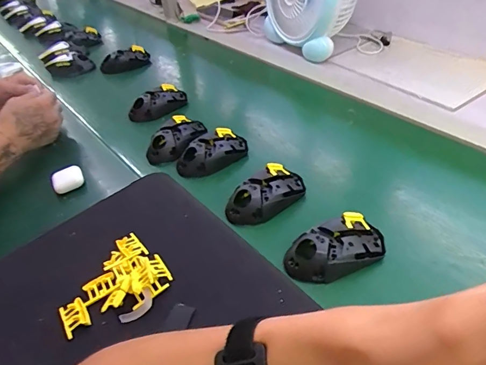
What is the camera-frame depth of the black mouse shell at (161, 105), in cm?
77.3
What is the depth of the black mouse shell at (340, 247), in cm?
46.2
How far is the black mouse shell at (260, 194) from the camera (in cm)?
54.8
